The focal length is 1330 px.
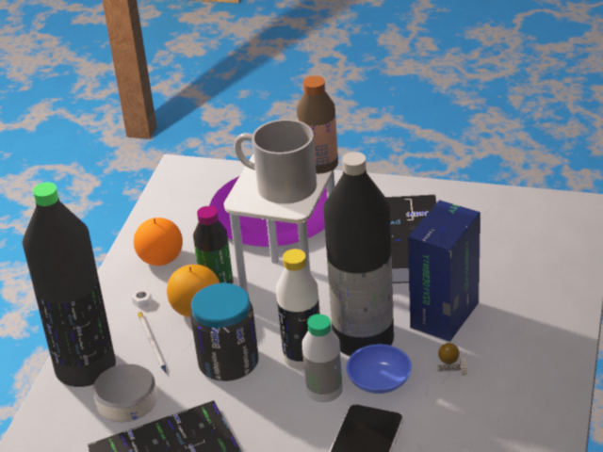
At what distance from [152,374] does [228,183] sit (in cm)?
47.1

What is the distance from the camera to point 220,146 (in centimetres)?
352.6

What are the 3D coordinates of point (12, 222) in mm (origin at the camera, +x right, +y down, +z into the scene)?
(-721, -8, 3319)

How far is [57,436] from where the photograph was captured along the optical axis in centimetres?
178.4

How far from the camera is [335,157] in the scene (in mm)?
1866

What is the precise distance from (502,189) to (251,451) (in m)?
0.671

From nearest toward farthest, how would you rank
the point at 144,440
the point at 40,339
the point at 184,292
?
the point at 144,440 → the point at 184,292 → the point at 40,339

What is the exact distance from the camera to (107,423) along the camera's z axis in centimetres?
179.7

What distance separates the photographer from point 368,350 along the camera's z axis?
6.062 feet

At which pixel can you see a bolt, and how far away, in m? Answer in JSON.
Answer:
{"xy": [456, 367], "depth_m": 1.818}

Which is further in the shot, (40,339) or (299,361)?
(40,339)

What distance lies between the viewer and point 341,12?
4056mm

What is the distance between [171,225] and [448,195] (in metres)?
0.455

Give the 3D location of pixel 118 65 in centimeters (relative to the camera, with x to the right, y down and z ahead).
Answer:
(-47.5, -41.6, 344.6)

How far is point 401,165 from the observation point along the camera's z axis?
11.162ft

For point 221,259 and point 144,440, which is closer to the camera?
point 144,440

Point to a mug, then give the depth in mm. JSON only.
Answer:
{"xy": [282, 169], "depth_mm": 1780}

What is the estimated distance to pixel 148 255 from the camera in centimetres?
202.0

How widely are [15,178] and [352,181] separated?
1.940 metres
